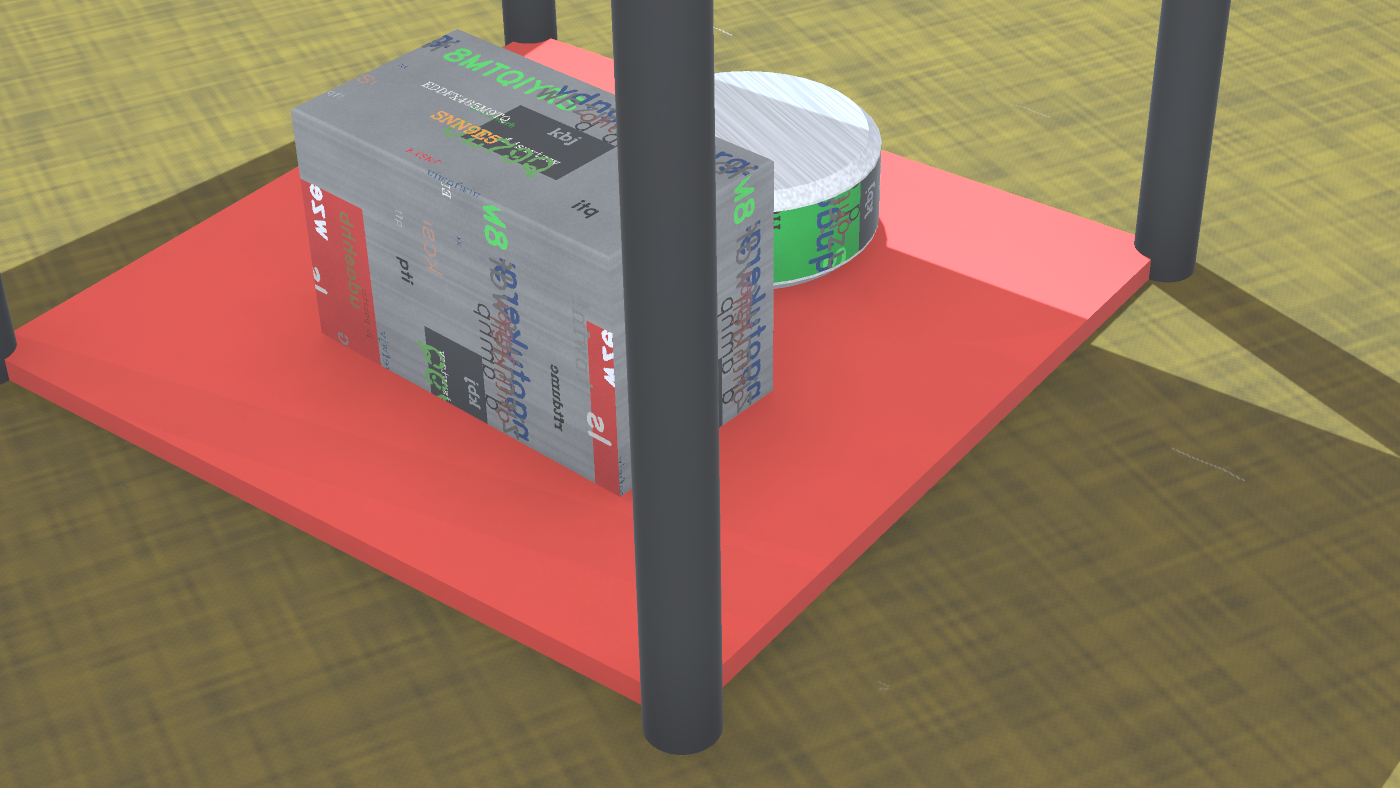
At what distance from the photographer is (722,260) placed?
23.34 inches

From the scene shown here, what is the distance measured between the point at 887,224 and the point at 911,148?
0.06 m

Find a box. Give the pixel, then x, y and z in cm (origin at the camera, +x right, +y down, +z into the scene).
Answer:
[509, 245], at (-5.0, -3.9, 58.0)

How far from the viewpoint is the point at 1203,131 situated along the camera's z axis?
665 mm

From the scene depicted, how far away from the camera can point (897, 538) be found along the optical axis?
1.955 ft

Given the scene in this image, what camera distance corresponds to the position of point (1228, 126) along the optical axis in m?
0.78

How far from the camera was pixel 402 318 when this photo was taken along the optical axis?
2.071 ft

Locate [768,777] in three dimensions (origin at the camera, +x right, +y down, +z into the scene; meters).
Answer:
(0.016, 0.090, 0.525)

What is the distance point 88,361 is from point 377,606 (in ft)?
0.46

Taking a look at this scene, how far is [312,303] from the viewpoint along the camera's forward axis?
680 mm

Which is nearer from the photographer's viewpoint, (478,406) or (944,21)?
(478,406)

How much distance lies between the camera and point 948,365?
2.125ft

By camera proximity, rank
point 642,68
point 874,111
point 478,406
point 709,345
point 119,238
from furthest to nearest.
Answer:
point 874,111 → point 119,238 → point 478,406 → point 709,345 → point 642,68

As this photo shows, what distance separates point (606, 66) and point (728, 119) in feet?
0.39

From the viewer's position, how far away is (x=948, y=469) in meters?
0.62

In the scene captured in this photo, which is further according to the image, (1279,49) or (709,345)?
(1279,49)

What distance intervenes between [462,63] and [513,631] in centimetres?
17.4

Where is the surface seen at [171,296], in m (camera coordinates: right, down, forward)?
(-0.162, -0.030, 0.684)
